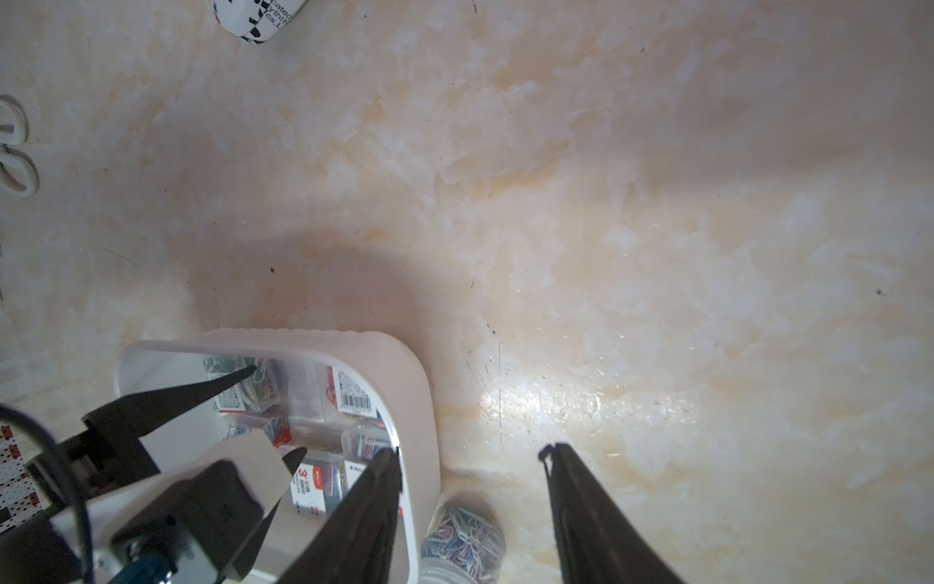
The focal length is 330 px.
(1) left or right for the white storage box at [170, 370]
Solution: Left
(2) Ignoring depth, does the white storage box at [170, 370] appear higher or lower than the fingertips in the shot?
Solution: Higher
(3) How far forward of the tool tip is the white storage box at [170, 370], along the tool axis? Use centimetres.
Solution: About 15 cm
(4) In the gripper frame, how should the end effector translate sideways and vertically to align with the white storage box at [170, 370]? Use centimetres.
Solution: Left: 25 cm, down: 9 cm
